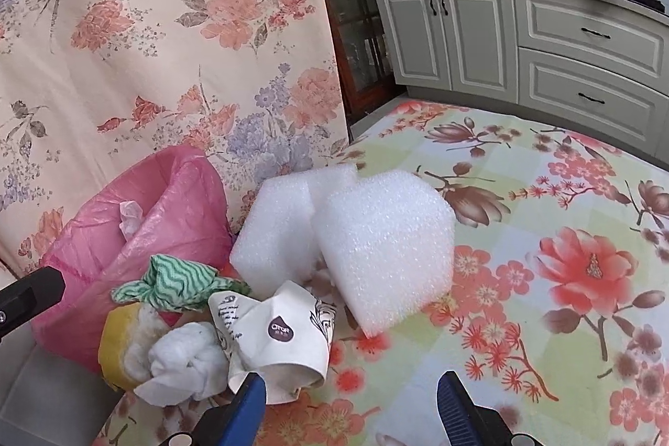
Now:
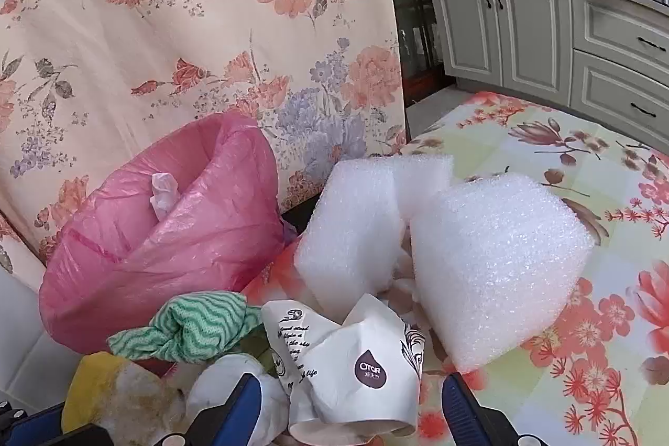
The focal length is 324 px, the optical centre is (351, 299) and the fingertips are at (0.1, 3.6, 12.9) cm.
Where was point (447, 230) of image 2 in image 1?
[328, 220]
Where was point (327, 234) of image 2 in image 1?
[254, 236]
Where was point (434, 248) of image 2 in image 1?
[320, 235]
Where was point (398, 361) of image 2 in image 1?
[307, 326]
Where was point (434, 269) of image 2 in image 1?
[326, 253]
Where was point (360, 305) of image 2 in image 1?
[280, 288]
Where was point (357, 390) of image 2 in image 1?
[269, 343]
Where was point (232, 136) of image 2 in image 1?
[183, 166]
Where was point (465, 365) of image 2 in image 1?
[368, 328]
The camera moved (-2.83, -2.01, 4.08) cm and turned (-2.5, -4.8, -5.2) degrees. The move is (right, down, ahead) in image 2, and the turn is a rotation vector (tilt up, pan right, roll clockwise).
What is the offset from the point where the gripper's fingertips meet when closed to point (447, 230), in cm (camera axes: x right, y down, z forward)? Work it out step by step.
Same point in image 1: (328, 220)
Lens distortion: small
Without the rotation = (328, 220) rotated by (2.5, 4.8, 5.2) degrees = (363, 204)
Disparity in x = 363 − 447 = -84 px
Pixels from centre = 363 − 351 = 12 px
Depth = (focal length × move right − pixels from centre × move ahead) / disparity = (324 × (-2.83) − 12 × 4.08) / (-84) = (-916.92 − 48.96) / (-84) = -965.88 / (-84) = 11.5 cm
Right of the camera ≈ 3.6 cm
Down from the camera ≈ -2.6 cm
Offset = (right, down, depth) − fingertips = (3.6, -2.6, 11.5) − (0.1, 3.6, 12.9) = (3.5, -6.2, -1.4) cm
Between the fingers? no
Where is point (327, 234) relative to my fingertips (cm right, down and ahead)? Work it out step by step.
Same point in image 1: (254, 236)
Lens distortion: too large to triangulate
Depth ≈ 15.2 cm
Right of the camera = (x − centre x) × depth / focal length = (327 − 351) × 15.2 / 324 = -1.1 cm
Down from the camera = (y − centre y) × depth / focal length = (234 − 299) × 15.2 / 324 = -3.0 cm
Offset = (right, down, depth) − fingertips = (-1.1, -3.0, 15.2) − (0.1, 3.6, 12.9) = (-1.2, -6.6, 2.3) cm
Between the fingers? no
